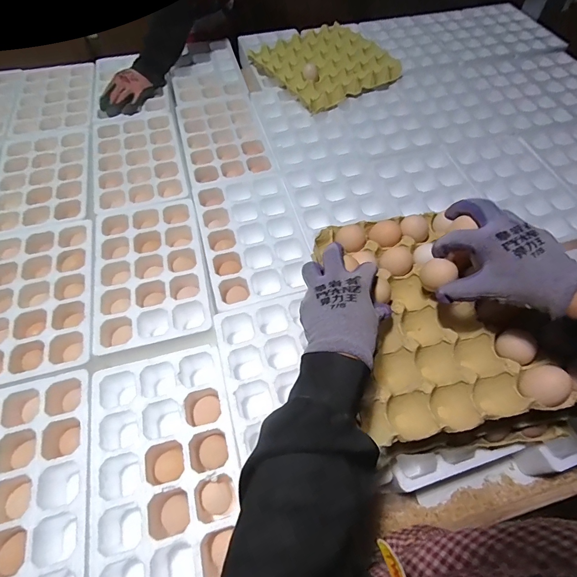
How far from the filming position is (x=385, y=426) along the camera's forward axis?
366 mm

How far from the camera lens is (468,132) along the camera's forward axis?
836 mm

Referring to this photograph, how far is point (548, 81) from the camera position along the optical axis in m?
1.023

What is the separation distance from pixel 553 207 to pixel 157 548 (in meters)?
0.881

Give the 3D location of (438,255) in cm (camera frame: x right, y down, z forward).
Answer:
(17.3, -3.9, 40.8)

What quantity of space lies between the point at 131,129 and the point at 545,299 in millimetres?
885

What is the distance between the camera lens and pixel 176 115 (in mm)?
867

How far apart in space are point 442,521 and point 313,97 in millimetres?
866

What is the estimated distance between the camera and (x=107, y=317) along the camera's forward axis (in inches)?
22.16

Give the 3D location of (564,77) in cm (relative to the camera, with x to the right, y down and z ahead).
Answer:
(80.0, -61.1, 102.5)

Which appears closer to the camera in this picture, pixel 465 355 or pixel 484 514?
pixel 465 355

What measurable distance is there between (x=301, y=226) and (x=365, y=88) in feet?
1.653

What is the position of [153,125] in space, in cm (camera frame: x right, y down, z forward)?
(-32.4, -39.1, 84.7)

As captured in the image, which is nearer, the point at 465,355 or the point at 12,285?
the point at 465,355

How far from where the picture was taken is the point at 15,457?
1.578ft

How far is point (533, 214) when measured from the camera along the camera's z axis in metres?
0.703

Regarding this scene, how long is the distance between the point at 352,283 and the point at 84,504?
42.2cm

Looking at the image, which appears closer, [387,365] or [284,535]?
[284,535]

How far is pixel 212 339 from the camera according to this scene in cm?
54.6

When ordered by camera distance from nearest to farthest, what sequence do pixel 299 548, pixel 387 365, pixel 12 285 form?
pixel 299 548 → pixel 387 365 → pixel 12 285

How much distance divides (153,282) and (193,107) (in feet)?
1.743

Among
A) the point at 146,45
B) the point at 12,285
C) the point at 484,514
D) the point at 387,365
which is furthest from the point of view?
the point at 146,45

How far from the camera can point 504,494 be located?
1.653ft
